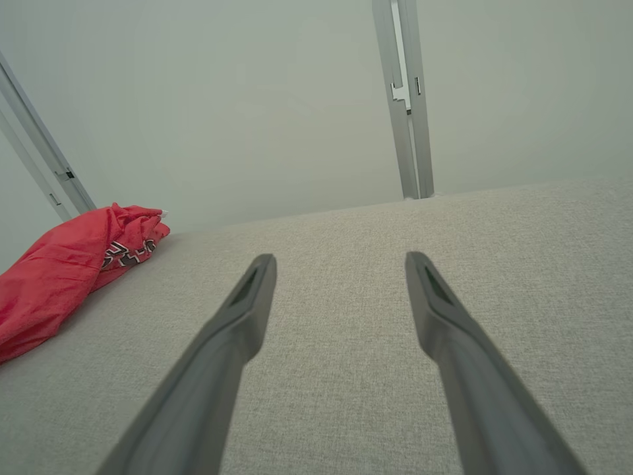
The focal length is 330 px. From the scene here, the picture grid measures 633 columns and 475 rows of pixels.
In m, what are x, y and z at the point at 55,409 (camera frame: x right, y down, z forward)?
(-0.255, 0.168, 0.316)

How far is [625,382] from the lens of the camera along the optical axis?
0.186 m

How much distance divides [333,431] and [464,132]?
0.667 metres

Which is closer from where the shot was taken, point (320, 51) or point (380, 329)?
point (380, 329)

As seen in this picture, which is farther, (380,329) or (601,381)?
(380,329)

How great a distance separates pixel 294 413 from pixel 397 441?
0.076 metres

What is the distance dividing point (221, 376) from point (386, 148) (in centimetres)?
74.1

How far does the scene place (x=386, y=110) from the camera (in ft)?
2.316

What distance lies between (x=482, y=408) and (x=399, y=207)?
17.42 inches

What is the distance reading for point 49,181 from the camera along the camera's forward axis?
917mm

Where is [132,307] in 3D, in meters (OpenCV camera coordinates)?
(-0.237, 0.090, 0.425)

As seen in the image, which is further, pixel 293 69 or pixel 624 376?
pixel 293 69

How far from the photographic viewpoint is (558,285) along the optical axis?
10.26 inches

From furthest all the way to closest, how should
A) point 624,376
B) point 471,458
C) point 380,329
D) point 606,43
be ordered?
point 606,43
point 380,329
point 624,376
point 471,458

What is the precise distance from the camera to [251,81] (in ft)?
2.447

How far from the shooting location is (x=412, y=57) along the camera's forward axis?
64.3cm

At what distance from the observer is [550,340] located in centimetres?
22.2

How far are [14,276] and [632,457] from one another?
0.609 meters

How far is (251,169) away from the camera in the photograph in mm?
863

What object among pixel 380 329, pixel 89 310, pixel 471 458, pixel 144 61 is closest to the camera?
pixel 471 458

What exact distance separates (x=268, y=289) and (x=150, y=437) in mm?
48

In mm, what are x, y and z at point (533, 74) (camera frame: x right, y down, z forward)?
(419, -316, 598)

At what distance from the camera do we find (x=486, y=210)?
0.400 meters
